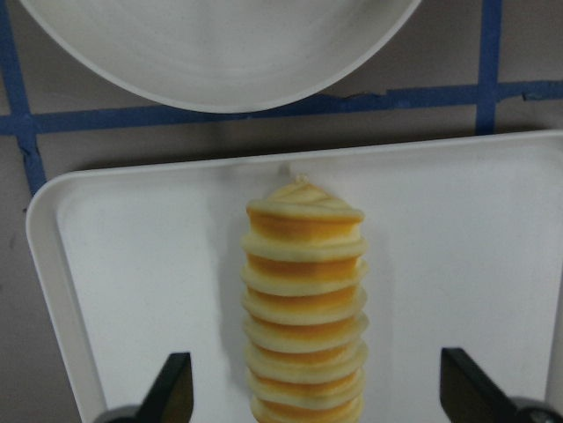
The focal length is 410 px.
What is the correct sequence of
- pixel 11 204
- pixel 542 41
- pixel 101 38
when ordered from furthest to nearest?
pixel 11 204, pixel 542 41, pixel 101 38

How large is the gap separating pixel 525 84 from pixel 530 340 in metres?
0.154

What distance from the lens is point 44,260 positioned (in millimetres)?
223

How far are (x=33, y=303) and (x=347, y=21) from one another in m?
0.235

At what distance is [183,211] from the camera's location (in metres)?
0.223

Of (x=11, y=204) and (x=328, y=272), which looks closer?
(x=328, y=272)

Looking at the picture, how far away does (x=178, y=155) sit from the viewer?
0.217 m

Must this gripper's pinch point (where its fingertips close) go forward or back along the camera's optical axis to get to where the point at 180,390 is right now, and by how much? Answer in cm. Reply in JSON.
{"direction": "back", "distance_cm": 2.9}

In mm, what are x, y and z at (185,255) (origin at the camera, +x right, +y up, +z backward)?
(-55, -24, -231)

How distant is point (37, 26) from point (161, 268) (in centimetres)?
13.6

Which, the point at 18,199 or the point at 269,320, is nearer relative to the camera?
the point at 269,320

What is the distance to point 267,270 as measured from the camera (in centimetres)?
19.4

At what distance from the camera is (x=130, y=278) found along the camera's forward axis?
0.235 m

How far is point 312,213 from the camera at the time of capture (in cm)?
18.6

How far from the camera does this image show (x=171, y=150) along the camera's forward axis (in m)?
0.216

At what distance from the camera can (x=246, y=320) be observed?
21.6 cm

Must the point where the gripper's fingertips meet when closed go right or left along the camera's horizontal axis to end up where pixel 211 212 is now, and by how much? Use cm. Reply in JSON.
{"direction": "left", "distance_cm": 5.1}

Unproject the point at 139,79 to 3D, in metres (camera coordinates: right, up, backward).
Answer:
(-0.064, 0.059, -0.182)

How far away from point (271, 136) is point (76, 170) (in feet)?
0.348

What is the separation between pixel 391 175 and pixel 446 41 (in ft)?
0.232

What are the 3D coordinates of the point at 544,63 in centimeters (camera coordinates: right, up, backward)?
(13.3, 7.6, -20.7)

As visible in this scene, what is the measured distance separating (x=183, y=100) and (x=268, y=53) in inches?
1.86

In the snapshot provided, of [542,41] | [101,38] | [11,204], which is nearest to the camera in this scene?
[101,38]

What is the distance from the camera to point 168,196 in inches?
8.68

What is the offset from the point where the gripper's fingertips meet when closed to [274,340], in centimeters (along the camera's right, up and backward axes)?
(-1.6, -0.5, -4.1)

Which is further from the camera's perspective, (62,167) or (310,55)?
(62,167)

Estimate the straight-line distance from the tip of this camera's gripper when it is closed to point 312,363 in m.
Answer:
0.048
